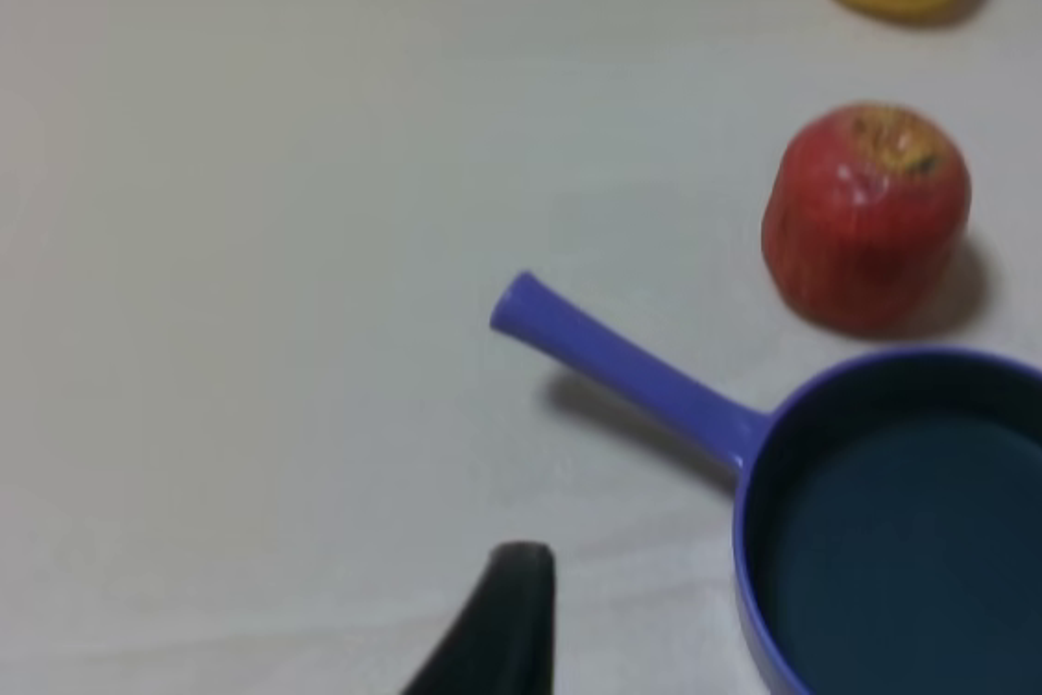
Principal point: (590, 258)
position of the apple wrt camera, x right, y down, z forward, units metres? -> (0.095, -0.013, 0.383)
